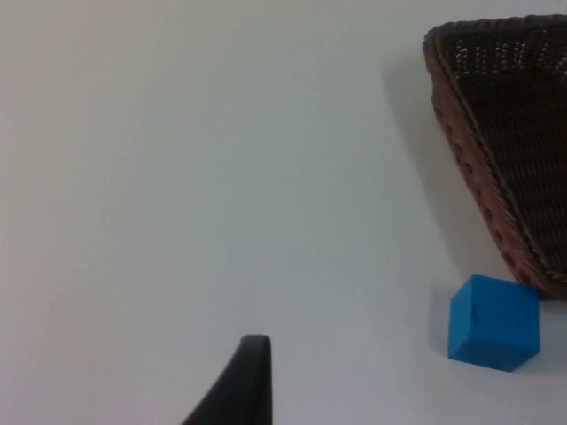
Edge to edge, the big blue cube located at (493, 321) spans 2.7in.
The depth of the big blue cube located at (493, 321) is 14.9in.
